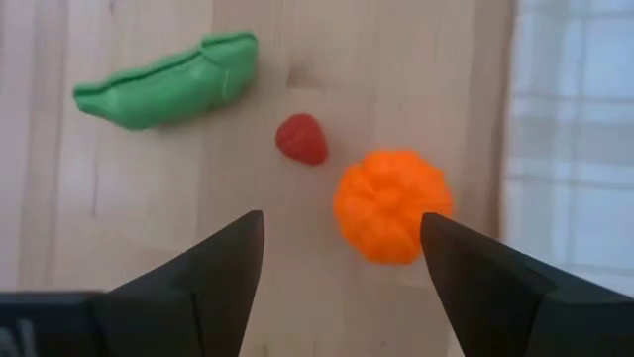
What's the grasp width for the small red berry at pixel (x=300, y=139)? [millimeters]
approximately 29 mm
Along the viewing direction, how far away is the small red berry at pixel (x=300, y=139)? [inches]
approximately 6.2 in
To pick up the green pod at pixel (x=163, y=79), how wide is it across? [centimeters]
approximately 3.1 cm
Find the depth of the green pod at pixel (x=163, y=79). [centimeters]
approximately 15.9 cm
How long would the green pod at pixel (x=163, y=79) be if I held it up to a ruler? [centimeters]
approximately 9.1 cm
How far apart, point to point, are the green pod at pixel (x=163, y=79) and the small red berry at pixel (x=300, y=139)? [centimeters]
approximately 7.5 cm
